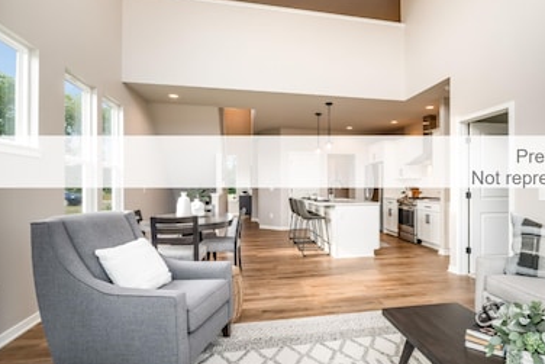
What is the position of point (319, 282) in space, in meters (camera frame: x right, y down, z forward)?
(0.59, 1.16, 4.24)

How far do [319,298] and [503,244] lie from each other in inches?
108

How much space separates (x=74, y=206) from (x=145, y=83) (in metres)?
2.06

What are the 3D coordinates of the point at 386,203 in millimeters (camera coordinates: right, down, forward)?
(2634, 482, 7934)

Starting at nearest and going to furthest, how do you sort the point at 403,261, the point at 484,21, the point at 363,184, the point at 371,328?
the point at 371,328 < the point at 484,21 < the point at 403,261 < the point at 363,184

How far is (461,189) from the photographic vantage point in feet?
14.5

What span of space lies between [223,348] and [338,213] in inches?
128

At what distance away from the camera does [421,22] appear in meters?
5.18

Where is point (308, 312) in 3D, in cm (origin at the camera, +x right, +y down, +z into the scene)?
(35, 116, 329)

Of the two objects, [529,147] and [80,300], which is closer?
[80,300]

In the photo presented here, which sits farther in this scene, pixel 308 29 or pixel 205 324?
pixel 308 29

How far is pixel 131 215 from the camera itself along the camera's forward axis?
2.99m

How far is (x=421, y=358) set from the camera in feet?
7.69

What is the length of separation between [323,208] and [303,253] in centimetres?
80

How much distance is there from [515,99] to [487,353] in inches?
119

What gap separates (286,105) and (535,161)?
4199 millimetres

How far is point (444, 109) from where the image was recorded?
5.30m

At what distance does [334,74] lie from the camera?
18.2 ft

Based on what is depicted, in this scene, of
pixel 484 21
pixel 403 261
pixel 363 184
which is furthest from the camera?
pixel 363 184

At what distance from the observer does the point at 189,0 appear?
17.3 feet

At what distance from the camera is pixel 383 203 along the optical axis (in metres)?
8.10

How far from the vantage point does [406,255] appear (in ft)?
18.0

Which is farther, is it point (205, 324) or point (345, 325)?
point (345, 325)
